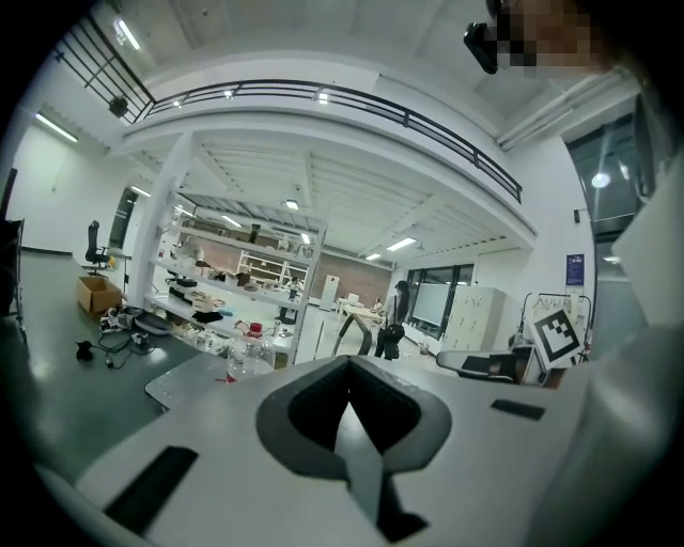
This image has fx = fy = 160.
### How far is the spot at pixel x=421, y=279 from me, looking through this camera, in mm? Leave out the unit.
4967

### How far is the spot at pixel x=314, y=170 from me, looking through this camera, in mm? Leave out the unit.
2224

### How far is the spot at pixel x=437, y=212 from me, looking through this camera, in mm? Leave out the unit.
2437

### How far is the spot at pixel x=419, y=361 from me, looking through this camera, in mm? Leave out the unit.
3132

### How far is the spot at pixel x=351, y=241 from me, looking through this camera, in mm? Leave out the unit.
5058

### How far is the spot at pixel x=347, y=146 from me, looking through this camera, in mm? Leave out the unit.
1364

